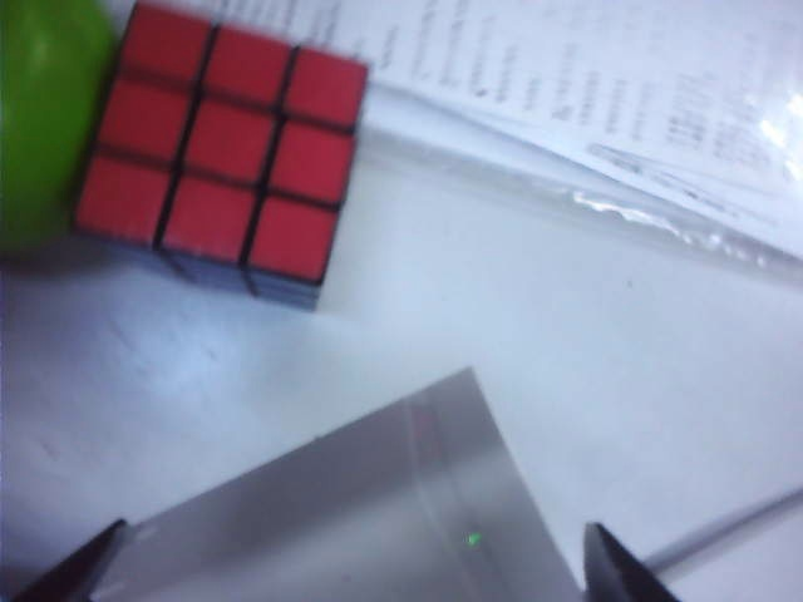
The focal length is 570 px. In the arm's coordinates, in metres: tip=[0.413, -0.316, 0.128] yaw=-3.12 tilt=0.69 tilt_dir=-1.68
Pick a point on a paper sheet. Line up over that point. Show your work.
Paper sheet: pixel (670, 97)
Spot straight below the gripper: (352, 470)
Gap right in the image ≈ 0.110 m
Gap up in the image ≈ 0.132 m
Image right, in the arm's axes = (cos(yaw), sin(yaw)) = (cos(-3.12), sin(-3.12)) = (-1.000, -0.022)
Image up, in the arm's axes = (-sin(yaw), cos(yaw)) = (0.022, -1.000)
Move = gap right · image right + gap up · image up = 0.110 · (-1.000, -0.022) + 0.132 · (0.022, -1.000) = (-0.107, -0.134) m
Goal = tip + move = (0.413, -0.316) + (-0.107, -0.134) = (0.306, -0.450) m
Length of the move = √((-0.107)² + (-0.134)²) = 0.171 m
Lined up before the move (within 0.02 m)? 0.171 ≥ 0.02, so no
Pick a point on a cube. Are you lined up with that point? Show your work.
Cube: pixel (310, 169)
Spot straight below the gripper: (352, 470)
Gap right in the image ≈ -0.012 m
Gap up in the image ≈ 0.074 m
Image right, in the arm's axes = (cos(yaw), sin(yaw)) = (cos(-3.12), sin(-3.12)) = (-1.000, -0.022)
Image up, in the arm's axes = (-sin(yaw), cos(yaw)) = (0.022, -1.000)
Move = gap right · image right + gap up · image up = -0.012 · (-1.000, -0.022) + 0.074 · (0.022, -1.000) = (0.014, -0.074) m
Goal = tip + move = (0.413, -0.316) + (0.014, -0.074) = (0.427, -0.390) m
Length of the move = √(0.014² + (-0.074)²) = 0.075 m
Lined up (within 0.02 m)? 0.075 ≥ 0.02, so no
